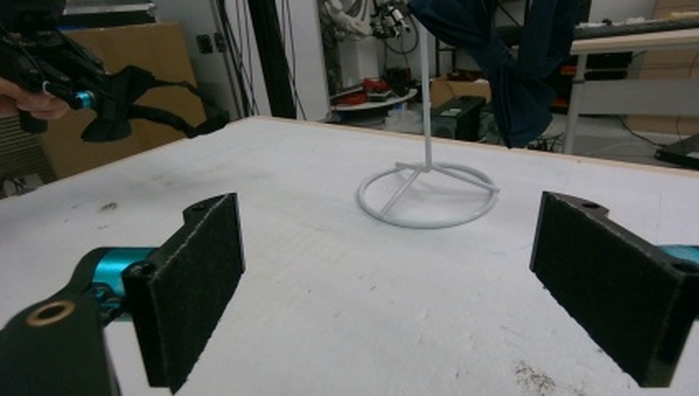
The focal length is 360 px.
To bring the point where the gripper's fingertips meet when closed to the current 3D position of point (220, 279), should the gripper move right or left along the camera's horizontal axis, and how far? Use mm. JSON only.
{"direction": "left", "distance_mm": 40}

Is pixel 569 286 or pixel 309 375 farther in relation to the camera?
pixel 309 375

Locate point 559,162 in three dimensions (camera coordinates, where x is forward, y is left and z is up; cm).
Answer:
(38.7, -22.8, 3.8)

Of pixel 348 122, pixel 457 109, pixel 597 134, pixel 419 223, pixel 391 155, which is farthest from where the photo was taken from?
pixel 348 122

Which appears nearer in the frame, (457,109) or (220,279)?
(220,279)

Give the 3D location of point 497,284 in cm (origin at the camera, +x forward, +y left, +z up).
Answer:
(23.6, -9.7, -5.7)

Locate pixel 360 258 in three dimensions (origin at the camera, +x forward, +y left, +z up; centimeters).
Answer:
(27.9, -0.8, -4.7)

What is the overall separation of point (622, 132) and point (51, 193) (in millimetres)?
2643

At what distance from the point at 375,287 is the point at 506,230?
12.2 centimetres

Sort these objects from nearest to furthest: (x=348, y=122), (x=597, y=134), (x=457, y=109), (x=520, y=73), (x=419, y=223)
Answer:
(x=520, y=73) → (x=419, y=223) → (x=457, y=109) → (x=597, y=134) → (x=348, y=122)

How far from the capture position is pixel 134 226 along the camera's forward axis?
1.221 ft

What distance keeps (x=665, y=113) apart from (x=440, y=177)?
1.665 metres

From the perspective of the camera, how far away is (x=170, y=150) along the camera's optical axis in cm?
61.6

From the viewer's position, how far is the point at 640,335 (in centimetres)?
6.5

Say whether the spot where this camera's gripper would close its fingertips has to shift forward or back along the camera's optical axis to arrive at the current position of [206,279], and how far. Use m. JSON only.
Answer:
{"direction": "back", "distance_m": 0.034}

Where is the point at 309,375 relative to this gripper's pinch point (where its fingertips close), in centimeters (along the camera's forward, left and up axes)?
(8.0, 3.1, -8.9)

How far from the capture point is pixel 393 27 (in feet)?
9.032

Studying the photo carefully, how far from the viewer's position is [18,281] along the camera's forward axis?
305 mm

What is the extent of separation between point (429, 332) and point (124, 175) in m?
0.505

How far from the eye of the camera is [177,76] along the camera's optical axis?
1.907m

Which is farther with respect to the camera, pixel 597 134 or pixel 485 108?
pixel 597 134

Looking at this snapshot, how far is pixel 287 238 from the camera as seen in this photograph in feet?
1.042

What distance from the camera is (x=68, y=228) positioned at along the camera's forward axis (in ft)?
1.262

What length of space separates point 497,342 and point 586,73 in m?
1.787

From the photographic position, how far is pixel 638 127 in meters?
2.132

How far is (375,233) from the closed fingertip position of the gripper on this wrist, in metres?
0.198

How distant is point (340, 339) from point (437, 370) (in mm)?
58
